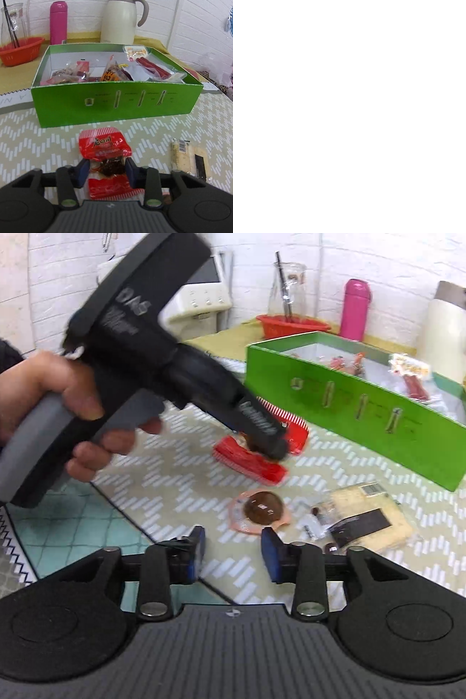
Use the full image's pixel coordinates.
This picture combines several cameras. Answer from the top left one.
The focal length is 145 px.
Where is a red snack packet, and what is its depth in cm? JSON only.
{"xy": [105, 148], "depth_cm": 15.2}
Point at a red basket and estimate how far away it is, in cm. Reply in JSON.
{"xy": [20, 50], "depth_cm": 31.2}
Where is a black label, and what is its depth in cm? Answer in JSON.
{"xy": [200, 167], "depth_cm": 16.0}
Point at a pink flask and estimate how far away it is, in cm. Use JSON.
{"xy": [58, 21], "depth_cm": 36.7}
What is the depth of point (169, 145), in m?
0.200
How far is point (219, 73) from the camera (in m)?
0.641
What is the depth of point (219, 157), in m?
0.193
